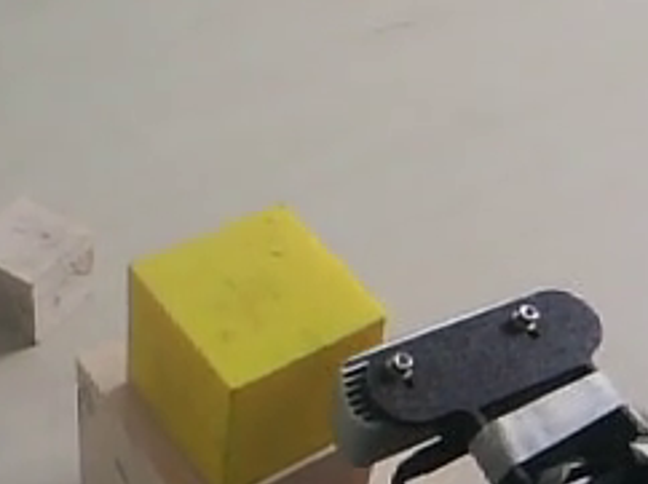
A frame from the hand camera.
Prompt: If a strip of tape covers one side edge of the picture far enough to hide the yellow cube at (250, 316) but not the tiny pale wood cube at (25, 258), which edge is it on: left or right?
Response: Right.

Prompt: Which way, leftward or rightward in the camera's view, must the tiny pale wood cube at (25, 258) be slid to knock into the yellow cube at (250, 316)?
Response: Rightward.

